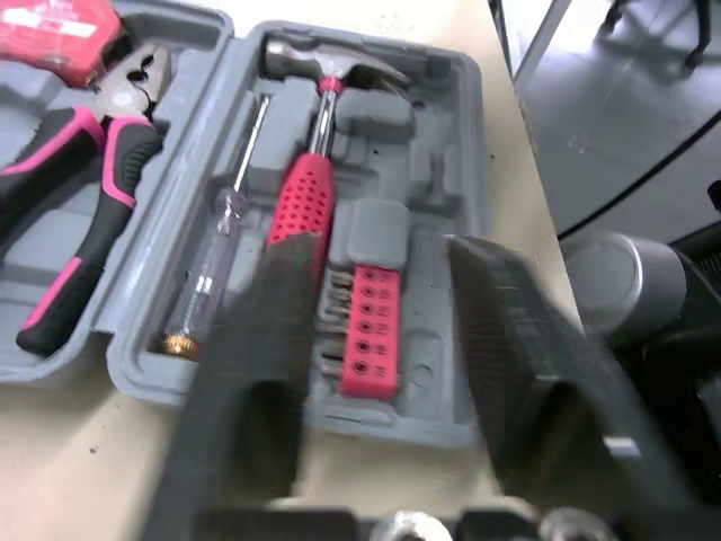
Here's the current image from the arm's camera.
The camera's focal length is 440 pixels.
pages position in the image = can't see any pages
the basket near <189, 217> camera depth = not visible
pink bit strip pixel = <367, 334>
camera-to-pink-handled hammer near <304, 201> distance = 165 millimetres
